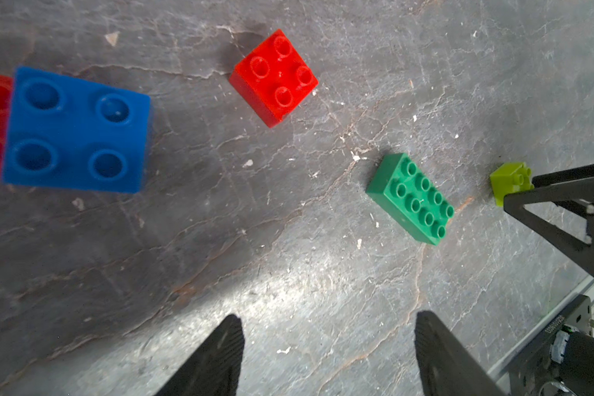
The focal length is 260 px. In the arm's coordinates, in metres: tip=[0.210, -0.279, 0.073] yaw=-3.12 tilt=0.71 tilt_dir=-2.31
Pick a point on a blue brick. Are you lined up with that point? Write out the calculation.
Blue brick: pixel (76, 131)
Spot straight below the gripper: (271, 278)
Error right in the picture: about -0.074 m
Error up in the picture: about 0.065 m
Picture right, in the arm's axes = (cos(yaw), sin(yaw)) = (cos(-3.12), sin(-3.12)) = (-1.000, -0.022)
Picture up, in the arm's axes = (-sin(yaw), cos(yaw)) = (0.022, -1.000)
Move = error right * picture right + error up * picture up = -0.074 * (-1.000, -0.022) + 0.065 * (0.022, -1.000) = (0.075, -0.063) m
New position = tip + move = (0.210, -0.279) + (0.075, -0.063) = (0.285, -0.342) m
Distance to move = sqrt(0.075^2 + (-0.063)^2) = 0.098 m
Lined up (within 0.02 m)? 0.098 >= 0.02, so no
